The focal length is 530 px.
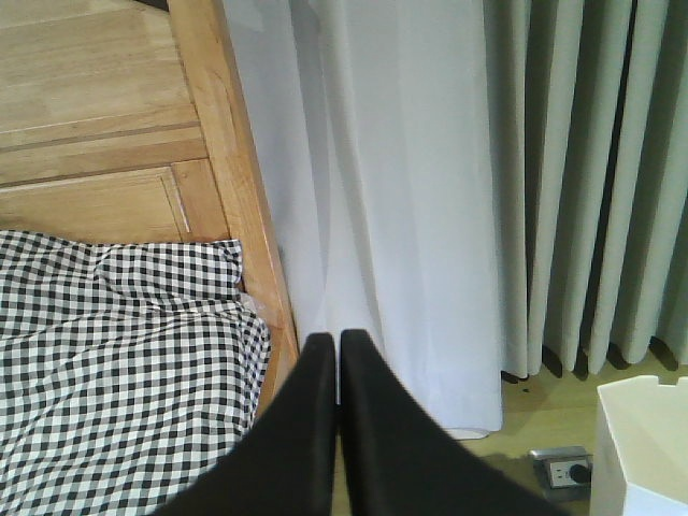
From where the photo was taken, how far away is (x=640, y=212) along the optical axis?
1.14 m

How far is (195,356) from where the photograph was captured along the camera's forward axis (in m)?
0.75

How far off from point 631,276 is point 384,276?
618mm

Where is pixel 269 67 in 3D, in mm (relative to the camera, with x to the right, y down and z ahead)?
(-107, -288, 910)

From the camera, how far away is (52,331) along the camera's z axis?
77.0cm

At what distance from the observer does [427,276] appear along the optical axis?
1.02m

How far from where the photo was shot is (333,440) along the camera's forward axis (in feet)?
0.28

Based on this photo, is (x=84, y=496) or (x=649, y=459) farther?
(x=649, y=459)

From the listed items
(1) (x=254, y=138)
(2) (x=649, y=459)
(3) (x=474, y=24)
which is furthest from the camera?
(1) (x=254, y=138)

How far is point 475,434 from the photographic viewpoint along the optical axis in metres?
1.19

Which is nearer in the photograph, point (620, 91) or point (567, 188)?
point (620, 91)

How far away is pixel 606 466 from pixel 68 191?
2.860ft

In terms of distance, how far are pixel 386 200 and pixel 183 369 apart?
1.450 feet

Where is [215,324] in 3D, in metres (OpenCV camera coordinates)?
(-0.175, 0.132, 0.799)

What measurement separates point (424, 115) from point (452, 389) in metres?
0.57

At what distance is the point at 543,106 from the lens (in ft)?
3.27

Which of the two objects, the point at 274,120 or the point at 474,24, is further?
the point at 274,120

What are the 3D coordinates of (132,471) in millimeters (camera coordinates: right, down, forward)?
(-231, 272, 622)

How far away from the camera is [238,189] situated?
86.3cm

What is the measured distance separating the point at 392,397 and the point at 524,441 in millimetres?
1259

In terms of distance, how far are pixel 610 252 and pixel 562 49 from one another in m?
0.44

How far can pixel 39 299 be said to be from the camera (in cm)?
80.8

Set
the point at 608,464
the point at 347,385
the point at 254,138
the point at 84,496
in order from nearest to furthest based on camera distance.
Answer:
the point at 347,385
the point at 84,496
the point at 608,464
the point at 254,138
